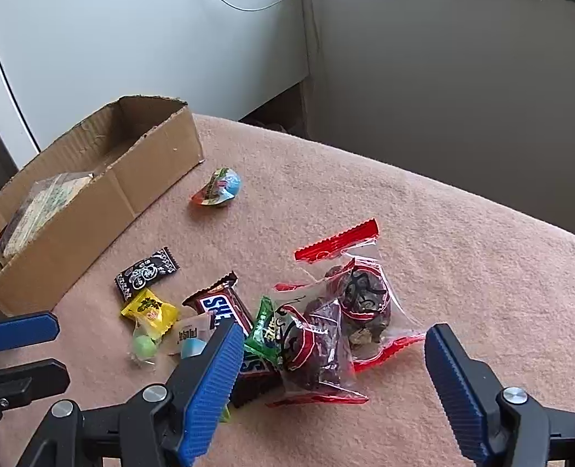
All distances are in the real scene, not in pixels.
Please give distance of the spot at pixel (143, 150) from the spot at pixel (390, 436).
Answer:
around 276 millimetres
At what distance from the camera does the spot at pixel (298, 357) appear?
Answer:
around 146 millimetres
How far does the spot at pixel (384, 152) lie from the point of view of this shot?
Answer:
around 795 millimetres
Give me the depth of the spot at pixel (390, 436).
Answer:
around 145 millimetres
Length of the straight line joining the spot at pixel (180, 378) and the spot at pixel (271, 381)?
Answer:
around 102 millimetres
